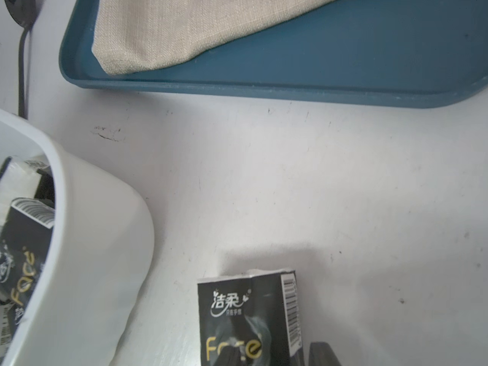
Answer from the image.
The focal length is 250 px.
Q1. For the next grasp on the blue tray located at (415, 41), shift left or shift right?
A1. right

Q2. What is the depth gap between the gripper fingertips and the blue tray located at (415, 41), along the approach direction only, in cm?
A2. 7.9 centimetres

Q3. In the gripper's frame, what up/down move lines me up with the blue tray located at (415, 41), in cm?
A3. up by 10.0 centimetres

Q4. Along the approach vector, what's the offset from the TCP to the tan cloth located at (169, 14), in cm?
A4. 13.9 centimetres

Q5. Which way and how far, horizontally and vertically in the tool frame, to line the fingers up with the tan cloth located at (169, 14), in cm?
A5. left by 5.8 centimetres, then up by 11.9 centimetres

